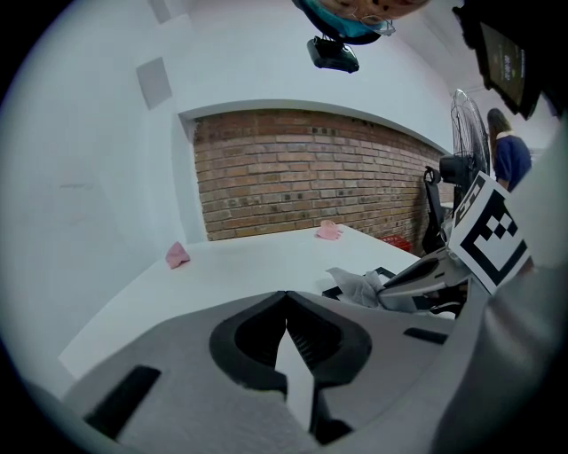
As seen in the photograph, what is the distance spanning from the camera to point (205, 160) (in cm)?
64.8

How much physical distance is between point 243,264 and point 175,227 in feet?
1.412

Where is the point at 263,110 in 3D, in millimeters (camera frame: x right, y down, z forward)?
(-130, -693, 639)

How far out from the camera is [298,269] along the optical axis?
0.305m

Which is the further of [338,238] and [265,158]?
[265,158]

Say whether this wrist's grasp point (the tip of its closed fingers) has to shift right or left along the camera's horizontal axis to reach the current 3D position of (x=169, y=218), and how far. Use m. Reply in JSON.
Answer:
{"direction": "left", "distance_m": 0.531}

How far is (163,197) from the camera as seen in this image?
466 mm

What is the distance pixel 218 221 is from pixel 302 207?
509 mm

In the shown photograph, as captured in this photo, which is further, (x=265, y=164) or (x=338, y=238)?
(x=265, y=164)

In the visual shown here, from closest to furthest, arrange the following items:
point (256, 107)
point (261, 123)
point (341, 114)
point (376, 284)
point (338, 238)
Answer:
point (376, 284) → point (338, 238) → point (256, 107) → point (261, 123) → point (341, 114)

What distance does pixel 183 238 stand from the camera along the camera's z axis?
1.734ft

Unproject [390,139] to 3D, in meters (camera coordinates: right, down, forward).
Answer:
(0.892, -0.738, 0.831)

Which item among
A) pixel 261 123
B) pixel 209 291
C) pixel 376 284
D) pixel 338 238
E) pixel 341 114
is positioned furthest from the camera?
pixel 341 114

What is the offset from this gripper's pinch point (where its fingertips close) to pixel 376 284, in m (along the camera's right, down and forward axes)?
(0.128, 0.032, 0.057)

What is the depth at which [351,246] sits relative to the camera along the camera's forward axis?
0.392 meters

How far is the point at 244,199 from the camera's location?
2.428 feet

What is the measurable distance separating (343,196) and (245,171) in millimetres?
642

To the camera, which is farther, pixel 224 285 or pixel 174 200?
pixel 174 200

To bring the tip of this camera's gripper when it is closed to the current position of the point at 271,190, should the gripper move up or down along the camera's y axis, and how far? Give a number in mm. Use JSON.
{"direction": "up", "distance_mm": 267}

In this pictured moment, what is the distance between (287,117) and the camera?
0.675 meters

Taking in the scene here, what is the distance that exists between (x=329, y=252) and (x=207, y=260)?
37.6cm

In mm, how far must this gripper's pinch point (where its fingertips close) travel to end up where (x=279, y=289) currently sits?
149

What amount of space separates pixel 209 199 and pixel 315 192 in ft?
2.082

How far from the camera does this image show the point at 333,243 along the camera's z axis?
0.428m

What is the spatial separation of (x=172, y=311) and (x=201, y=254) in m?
0.267

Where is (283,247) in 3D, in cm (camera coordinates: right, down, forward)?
(-0.5, 6.9, 43.4)

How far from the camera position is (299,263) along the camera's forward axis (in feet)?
1.078
